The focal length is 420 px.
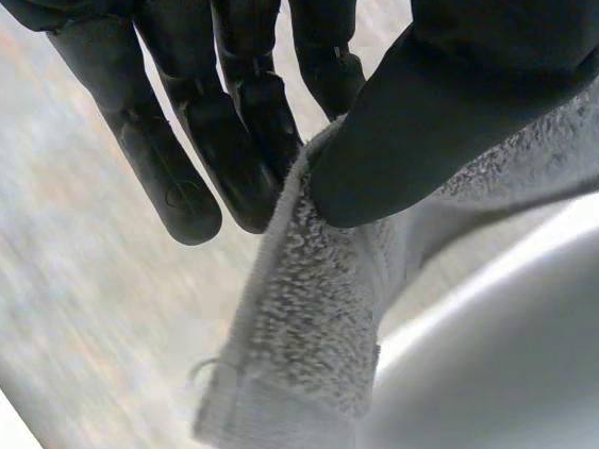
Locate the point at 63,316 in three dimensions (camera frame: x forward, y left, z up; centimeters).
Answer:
(51.6, 29.3, -11.5)

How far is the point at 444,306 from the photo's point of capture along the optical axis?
595mm

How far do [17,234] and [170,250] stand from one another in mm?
184

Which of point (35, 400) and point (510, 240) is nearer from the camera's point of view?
point (35, 400)

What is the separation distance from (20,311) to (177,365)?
0.657 ft

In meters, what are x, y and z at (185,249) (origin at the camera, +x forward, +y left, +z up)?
(0.544, 0.148, -0.033)

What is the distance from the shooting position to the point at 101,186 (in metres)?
0.535

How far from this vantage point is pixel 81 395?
51.2 centimetres

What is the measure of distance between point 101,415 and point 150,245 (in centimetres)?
22.0

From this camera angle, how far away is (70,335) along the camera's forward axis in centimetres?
51.5

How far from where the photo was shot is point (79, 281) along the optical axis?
0.521m

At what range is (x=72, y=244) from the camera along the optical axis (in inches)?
20.62

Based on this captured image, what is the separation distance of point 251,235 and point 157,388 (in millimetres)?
229

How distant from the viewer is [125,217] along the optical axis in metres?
0.536

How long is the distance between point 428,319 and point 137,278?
40.0 centimetres

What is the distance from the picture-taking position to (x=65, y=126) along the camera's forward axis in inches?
21.02

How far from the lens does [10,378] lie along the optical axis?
50.0 cm

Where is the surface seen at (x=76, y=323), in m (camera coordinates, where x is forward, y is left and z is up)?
(0.517, 0.278, -0.124)

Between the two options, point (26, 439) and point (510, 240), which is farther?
point (510, 240)

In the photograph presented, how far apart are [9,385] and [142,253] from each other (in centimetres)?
22.0

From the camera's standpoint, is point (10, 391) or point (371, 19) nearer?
point (10, 391)
